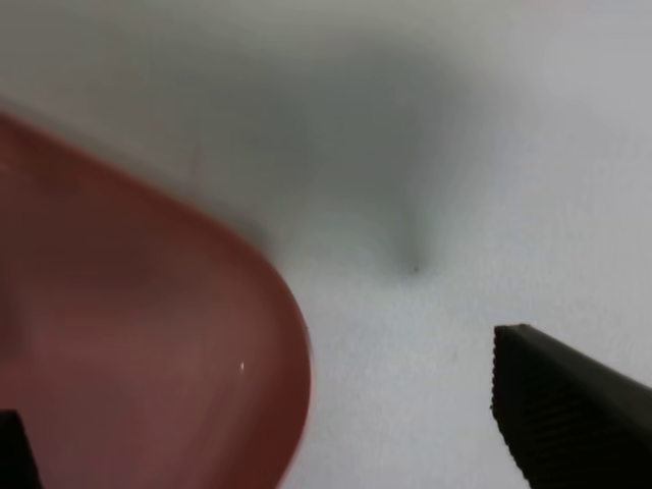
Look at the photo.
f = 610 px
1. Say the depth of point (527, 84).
6.8 in
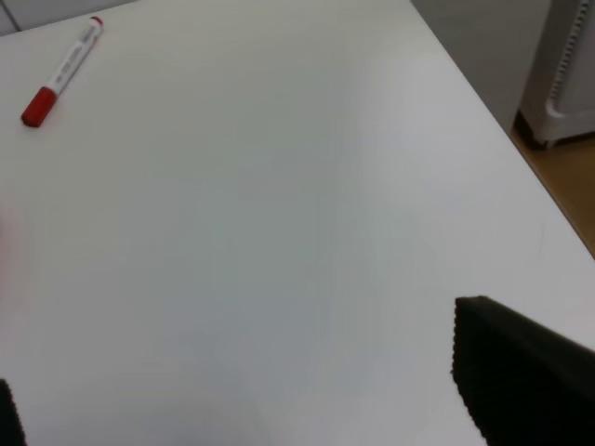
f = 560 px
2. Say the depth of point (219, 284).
14.4 in
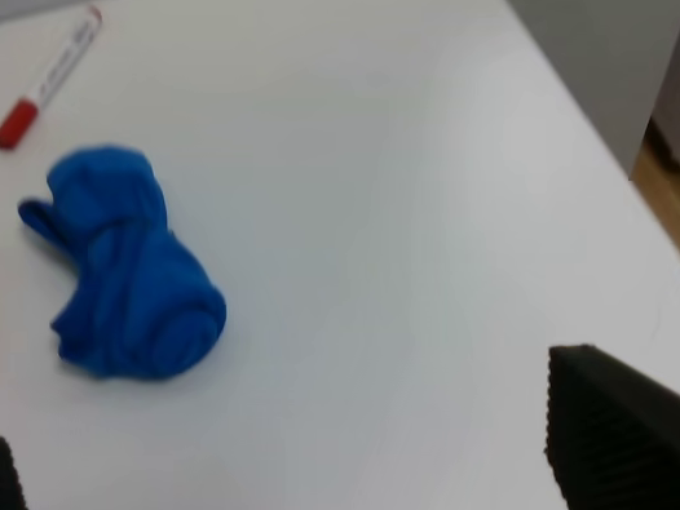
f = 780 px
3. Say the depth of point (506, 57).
20.9 in
